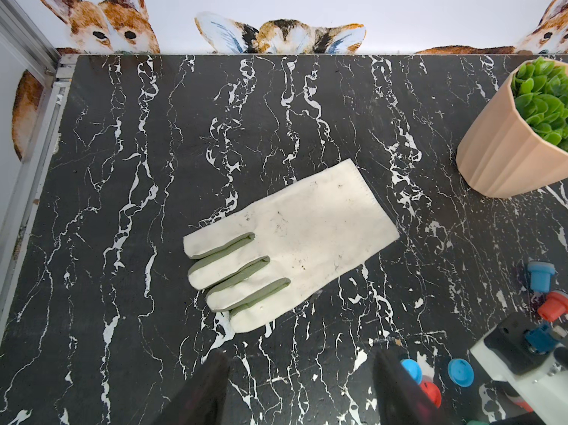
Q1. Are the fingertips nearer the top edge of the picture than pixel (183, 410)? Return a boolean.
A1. True

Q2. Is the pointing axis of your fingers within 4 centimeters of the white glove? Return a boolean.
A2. False

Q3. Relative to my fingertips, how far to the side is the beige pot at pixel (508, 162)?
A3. 24.7 centimeters right

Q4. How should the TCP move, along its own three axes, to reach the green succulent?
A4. 27.0 centimeters right, 7.1 centimeters up, 24.0 centimeters forward

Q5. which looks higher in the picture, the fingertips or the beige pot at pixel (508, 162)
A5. The beige pot at pixel (508, 162)

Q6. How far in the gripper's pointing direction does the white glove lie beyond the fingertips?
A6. 22.2 centimeters

